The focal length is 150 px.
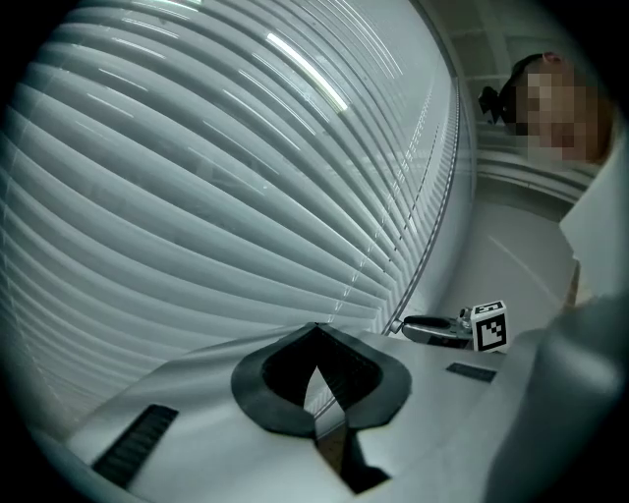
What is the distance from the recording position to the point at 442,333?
18.5 centimetres

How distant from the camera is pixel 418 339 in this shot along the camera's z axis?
0.22m
